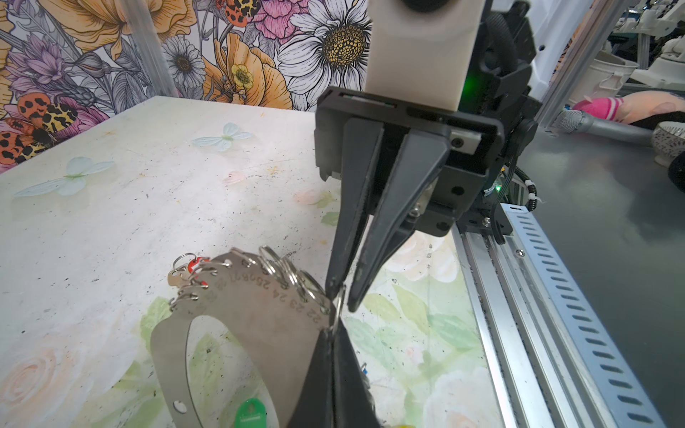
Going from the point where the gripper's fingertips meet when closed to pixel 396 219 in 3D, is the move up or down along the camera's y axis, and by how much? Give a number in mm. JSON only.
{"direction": "up", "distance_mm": 46}

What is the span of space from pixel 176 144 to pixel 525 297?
59.6cm

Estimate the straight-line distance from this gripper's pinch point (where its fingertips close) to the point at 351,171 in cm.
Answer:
6.9

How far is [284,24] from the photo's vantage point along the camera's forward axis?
0.574 meters

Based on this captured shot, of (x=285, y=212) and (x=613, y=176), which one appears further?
(x=613, y=176)

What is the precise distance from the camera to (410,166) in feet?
0.353

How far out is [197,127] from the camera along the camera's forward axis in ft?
1.722

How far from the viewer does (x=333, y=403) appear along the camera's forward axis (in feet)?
0.207

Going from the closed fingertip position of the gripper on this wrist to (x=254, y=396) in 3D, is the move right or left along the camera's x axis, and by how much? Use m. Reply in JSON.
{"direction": "left", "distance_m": 0.063}

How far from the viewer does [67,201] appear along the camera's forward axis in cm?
34.7

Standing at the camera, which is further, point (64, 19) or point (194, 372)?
point (64, 19)

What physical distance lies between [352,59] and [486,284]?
21.49 inches

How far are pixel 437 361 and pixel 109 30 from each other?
2.847ft

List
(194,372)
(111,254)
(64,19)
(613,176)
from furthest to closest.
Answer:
(64,19)
(613,176)
(111,254)
(194,372)

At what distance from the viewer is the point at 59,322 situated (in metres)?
0.229

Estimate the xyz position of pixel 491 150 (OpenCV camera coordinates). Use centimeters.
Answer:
(8.0, -2.6, 12.2)

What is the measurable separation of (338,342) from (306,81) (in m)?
0.670

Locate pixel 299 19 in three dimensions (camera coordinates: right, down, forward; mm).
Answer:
(-80, -409, 565)

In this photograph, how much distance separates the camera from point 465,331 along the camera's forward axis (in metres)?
0.238

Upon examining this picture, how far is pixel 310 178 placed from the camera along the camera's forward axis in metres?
0.407

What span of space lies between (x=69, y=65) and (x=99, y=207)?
1.231ft

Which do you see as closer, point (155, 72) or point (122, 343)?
point (122, 343)

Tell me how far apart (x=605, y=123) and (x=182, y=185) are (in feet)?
2.839

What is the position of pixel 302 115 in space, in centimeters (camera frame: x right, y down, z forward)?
(-7.8, -20.6, 58.8)

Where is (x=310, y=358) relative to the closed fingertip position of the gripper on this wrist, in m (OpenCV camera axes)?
(-0.010, 0.015, 0.017)

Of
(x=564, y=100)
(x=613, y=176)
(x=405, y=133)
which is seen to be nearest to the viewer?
(x=405, y=133)

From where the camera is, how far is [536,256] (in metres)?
0.307
